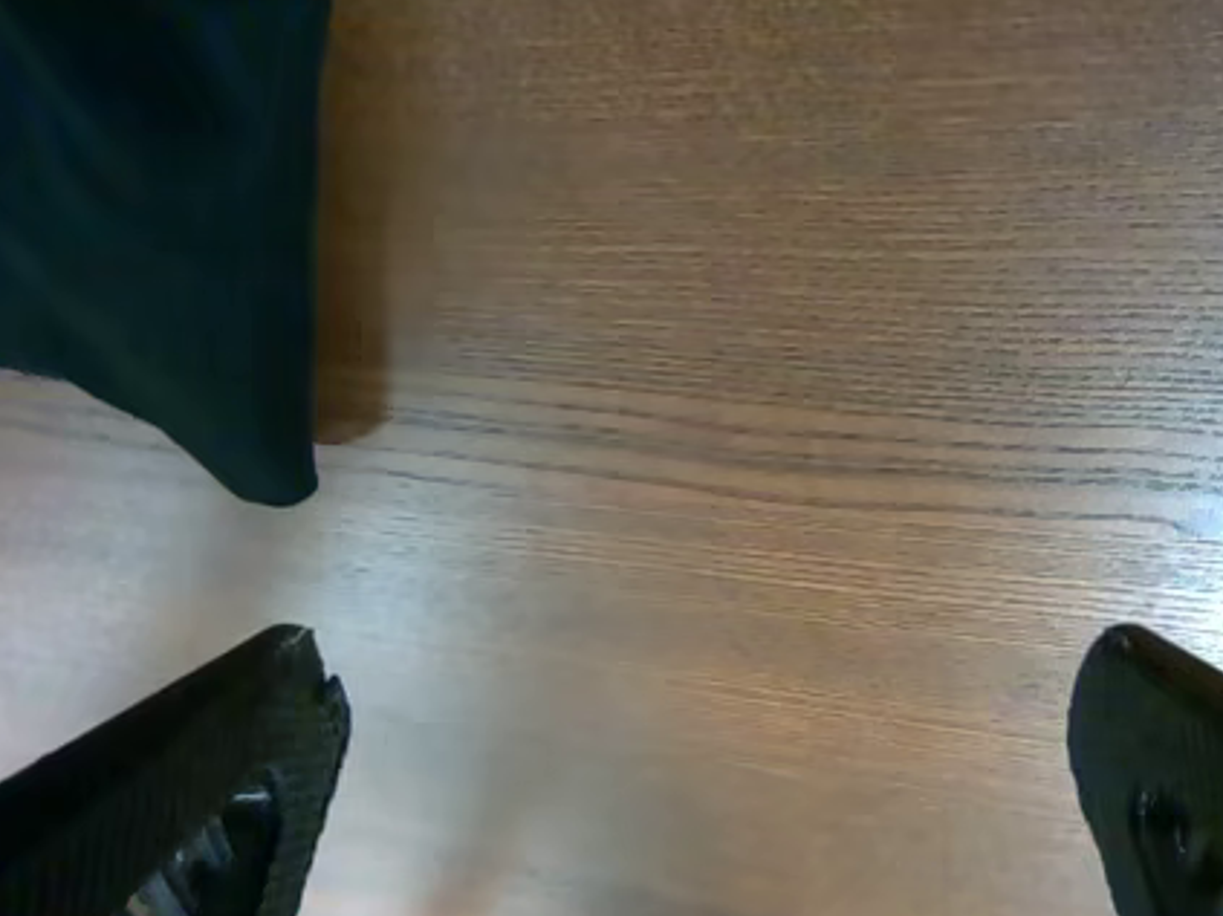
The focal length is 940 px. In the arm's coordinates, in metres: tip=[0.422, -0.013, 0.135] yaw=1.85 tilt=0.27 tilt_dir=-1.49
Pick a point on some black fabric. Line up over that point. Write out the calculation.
Black fabric: at (53, 85)
Where the gripper would land: (869, 380)
Error right in the image ≈ -0.202 m
Error up in the image ≈ 0.067 m
Image right, in the arm's axes = (cos(yaw), sin(yaw)) = (cos(1.85), sin(1.85)) = (-0.276, 0.961)
Image up, in the arm's axes = (-sin(yaw), cos(yaw)) = (-0.961, -0.276)
Move = error right × image right + error up × image up = -0.202 × (-0.276, 0.961) + 0.067 × (-0.961, -0.276) = (-0.009, -0.213) m
Target = tip + move = (0.422, -0.013) + (-0.009, -0.213) = (0.413, -0.226) m
Length of the move = √((-0.009)² + (-0.213)²) = 0.213 m
Lined up to begin with (within 0.02 m)? 0.213 ≥ 0.02, so no
